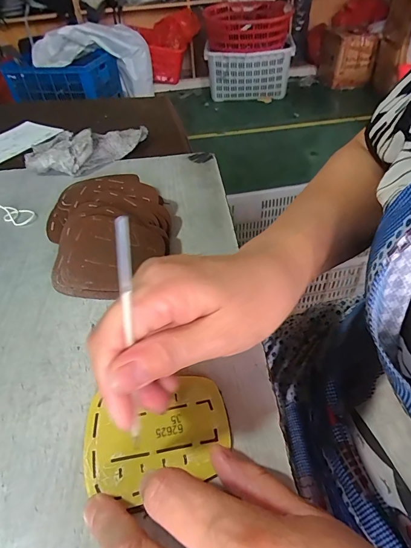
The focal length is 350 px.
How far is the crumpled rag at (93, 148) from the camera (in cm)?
47.5
